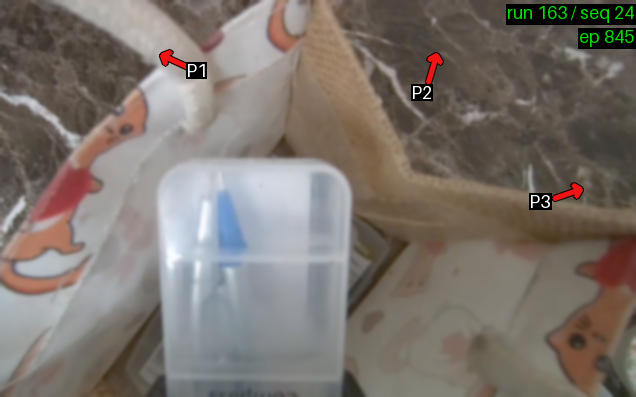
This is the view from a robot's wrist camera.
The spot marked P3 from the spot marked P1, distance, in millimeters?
Somewhere around 299 millimeters.
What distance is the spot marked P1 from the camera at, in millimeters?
The depth is 78 millimeters.
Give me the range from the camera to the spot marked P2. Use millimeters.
275 millimeters, roughly.
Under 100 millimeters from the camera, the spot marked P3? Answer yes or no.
no
